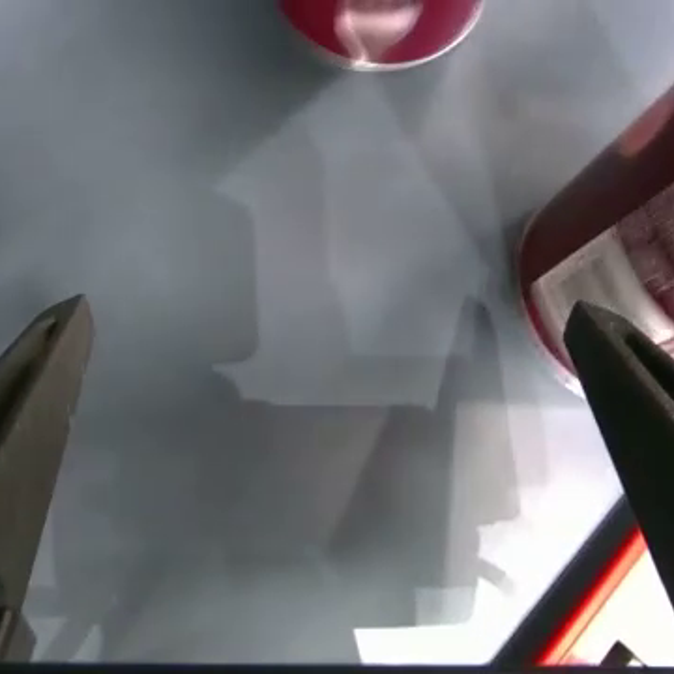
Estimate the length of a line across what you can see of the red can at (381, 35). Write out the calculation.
Real span ~ 4.8 cm
Edge pixels: (302, 35), (465, 35)
Span in pixels = 465 - 302 = 163 px
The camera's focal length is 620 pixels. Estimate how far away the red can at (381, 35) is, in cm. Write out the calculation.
Distance from the camera = focal length * real span / span in pixels = 620 * 4.8 / 163 = 18.3 cm
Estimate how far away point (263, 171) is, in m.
0.175
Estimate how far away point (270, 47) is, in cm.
18.5
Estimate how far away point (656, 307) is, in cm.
11.6
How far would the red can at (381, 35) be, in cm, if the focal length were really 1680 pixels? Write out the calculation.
Distance from the camera = focal length * real span / span in pixels = 1680 * 4.8 / 163 = 49.5 cm
